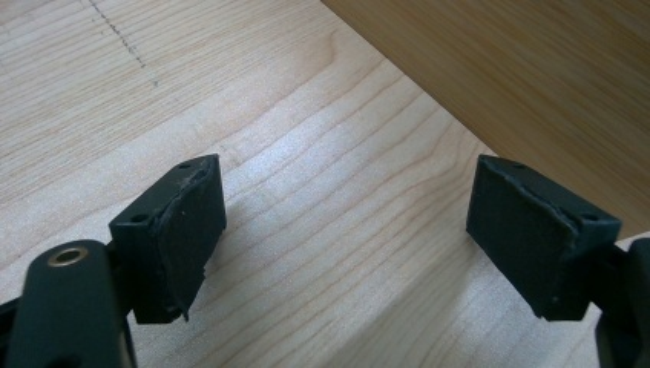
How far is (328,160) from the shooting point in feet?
0.369

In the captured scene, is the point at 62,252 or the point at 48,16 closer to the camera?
the point at 62,252

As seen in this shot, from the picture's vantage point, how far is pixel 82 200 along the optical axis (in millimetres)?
101

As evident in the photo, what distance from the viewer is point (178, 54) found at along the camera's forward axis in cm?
12.9

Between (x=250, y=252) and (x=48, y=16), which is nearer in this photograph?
(x=250, y=252)

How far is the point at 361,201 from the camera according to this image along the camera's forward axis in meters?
0.107

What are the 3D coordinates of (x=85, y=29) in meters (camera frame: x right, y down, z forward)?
(-0.095, -0.061, 0.131)

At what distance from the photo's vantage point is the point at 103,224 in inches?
3.86

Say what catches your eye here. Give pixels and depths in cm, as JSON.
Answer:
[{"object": "light wooden box wall", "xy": [520, 69], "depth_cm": 9.2}]

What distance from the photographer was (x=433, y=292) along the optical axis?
96 mm

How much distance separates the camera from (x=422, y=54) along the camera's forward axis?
0.118 metres

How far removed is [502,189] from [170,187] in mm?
78

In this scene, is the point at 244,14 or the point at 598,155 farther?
the point at 244,14

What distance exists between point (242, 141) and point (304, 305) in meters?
0.057

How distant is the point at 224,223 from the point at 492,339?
3.27 inches

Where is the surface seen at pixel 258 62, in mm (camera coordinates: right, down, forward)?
(-25, -47, 129)

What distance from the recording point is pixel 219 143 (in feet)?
0.370

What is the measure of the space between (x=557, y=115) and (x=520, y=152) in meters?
0.019
